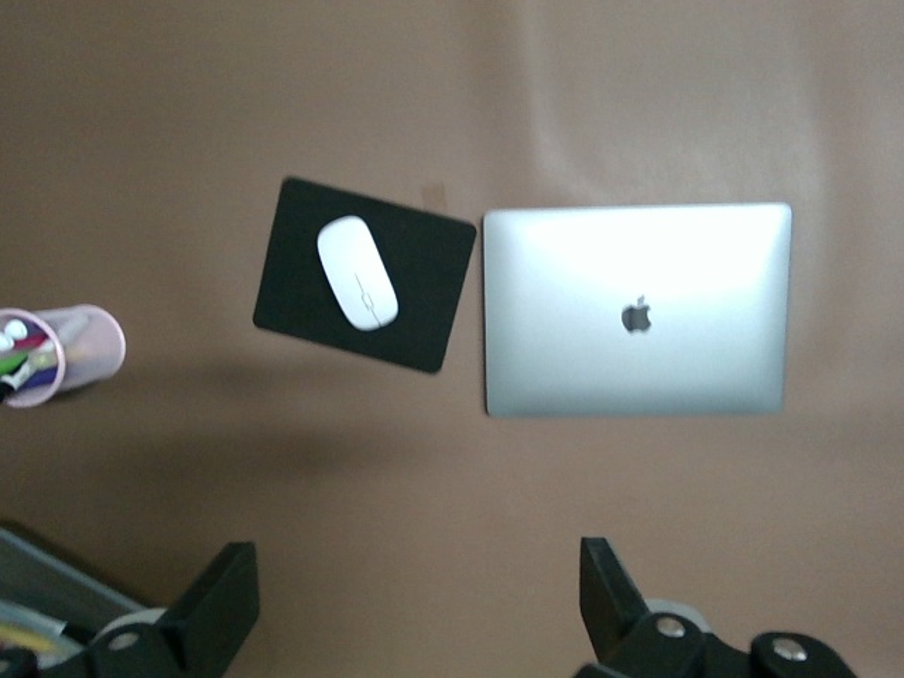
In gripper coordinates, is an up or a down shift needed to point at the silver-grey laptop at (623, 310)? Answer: Move the gripper up.
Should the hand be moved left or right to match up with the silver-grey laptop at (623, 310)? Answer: I'd say right.
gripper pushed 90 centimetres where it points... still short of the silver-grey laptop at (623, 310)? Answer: nope
